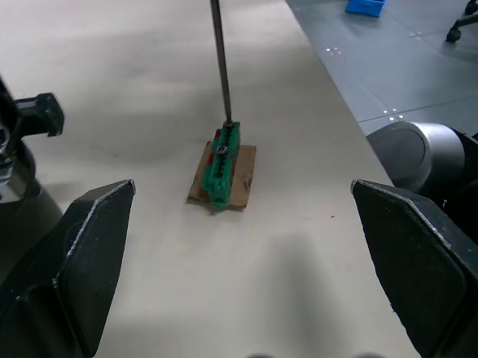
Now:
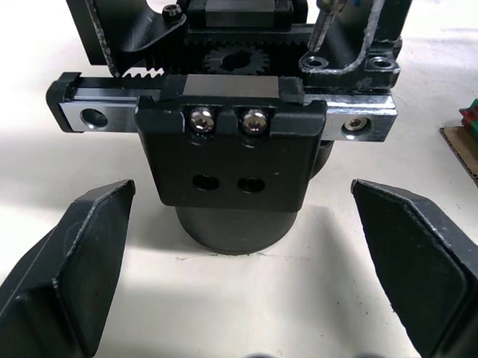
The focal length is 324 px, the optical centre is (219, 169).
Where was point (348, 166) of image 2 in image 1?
hidden
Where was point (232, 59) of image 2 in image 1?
out of view
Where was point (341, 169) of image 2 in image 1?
hidden
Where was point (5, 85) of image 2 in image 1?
out of view
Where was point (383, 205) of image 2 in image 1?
on the gripper
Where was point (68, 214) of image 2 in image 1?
on the gripper
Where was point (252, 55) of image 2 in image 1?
out of view
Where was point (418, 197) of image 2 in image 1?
on the gripper
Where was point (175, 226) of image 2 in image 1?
out of view
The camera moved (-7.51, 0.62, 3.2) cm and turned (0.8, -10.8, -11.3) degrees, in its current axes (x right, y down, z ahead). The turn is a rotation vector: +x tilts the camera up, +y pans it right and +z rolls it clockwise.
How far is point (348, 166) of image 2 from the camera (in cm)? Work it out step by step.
Match in image 1: hidden, so can't triangulate
Depth by eye ≈ 13.2 cm
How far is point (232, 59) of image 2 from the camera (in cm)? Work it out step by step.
Match in image 1: out of view, so can't triangulate
Depth by eye ≈ 8.2 cm
